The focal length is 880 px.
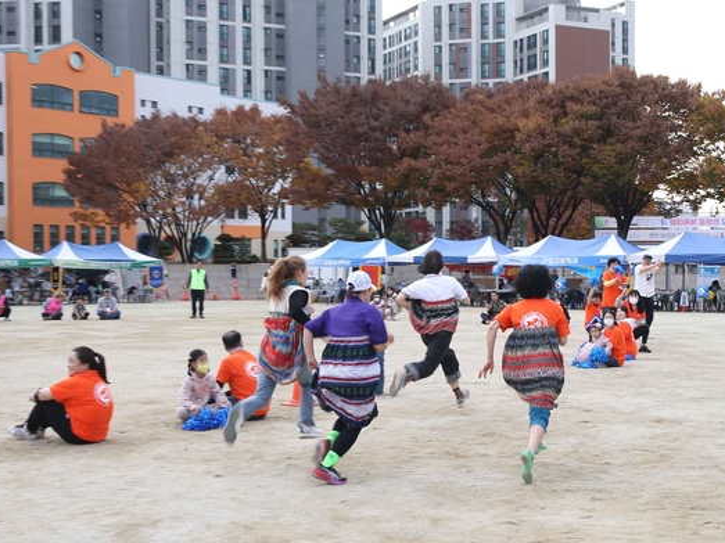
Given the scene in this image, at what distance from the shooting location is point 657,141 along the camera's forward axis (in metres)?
38.2

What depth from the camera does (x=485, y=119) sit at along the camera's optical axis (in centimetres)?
4205

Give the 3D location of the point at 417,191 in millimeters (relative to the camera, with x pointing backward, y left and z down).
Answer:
(-43975, -2764, -3973)

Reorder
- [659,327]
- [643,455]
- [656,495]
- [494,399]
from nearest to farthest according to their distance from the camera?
[656,495] < [643,455] < [494,399] < [659,327]

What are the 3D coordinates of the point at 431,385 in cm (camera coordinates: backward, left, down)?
(-1115, -88, 145)

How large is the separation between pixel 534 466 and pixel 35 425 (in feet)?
13.7

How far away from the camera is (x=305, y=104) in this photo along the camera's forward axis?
1813 inches

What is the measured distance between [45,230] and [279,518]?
55.1 meters

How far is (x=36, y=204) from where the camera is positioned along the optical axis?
56045 millimetres

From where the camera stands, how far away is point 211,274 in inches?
2001

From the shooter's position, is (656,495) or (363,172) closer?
(656,495)

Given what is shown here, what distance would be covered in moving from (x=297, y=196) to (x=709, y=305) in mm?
22456

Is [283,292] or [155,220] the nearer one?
[283,292]

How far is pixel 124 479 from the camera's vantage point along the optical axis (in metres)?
6.14

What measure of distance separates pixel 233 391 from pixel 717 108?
34.1 m

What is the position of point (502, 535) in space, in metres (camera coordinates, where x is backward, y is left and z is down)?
(-4.76, -0.76, 1.42)

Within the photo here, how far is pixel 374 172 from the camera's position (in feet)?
144

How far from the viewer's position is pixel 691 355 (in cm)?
1494

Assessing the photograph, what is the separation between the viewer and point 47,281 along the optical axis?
137 feet

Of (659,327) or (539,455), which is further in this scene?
(659,327)

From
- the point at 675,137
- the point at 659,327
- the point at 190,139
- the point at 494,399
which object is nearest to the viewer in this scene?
the point at 494,399

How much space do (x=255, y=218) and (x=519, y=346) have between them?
65376 millimetres

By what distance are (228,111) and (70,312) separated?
26.2 metres
